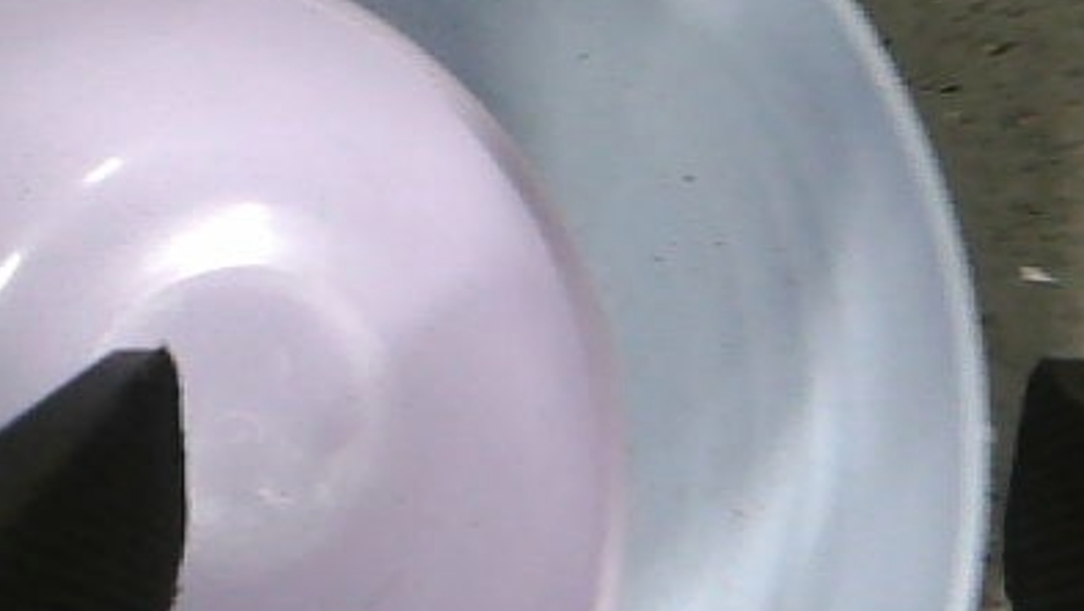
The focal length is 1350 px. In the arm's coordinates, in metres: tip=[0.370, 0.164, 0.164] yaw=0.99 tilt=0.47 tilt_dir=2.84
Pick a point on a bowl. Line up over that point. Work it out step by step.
Bowl: at (39, 158)
Going straight down, the gripper lands at: (679, 361)
Error right in the picture ≈ -0.101 m
Error up in the picture ≈ 0.028 m
Picture right, in the arm's axes = (cos(yaw), sin(yaw)) = (cos(0.99), sin(0.99)) = (0.549, 0.836)
Picture up, in the arm's axes = (-sin(yaw), cos(yaw)) = (-0.836, 0.549)
Move = error right × picture right + error up × picture up = -0.101 × (0.549, 0.836) + 0.028 × (-0.836, 0.549) = (-0.079, -0.069) m
Target = tip + move = (0.370, 0.164) + (-0.079, -0.069) = (0.291, 0.095) m
Length of the move = √((-0.079)² + (-0.069)²) = 0.105 m
Lined up before the move (within 0.02 m)? 0.105 ≥ 0.02, so no
